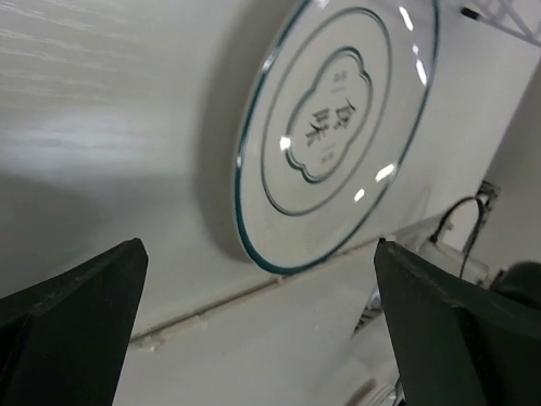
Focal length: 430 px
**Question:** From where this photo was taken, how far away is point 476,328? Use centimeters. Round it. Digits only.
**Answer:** 8

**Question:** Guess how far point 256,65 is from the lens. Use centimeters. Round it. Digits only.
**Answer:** 17

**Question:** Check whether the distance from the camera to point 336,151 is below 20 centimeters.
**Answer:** no

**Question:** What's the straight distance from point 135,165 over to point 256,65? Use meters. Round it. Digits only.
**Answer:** 0.06

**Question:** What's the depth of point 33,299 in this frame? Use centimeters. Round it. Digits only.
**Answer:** 9

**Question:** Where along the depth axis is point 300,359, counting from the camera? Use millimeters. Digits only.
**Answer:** 366

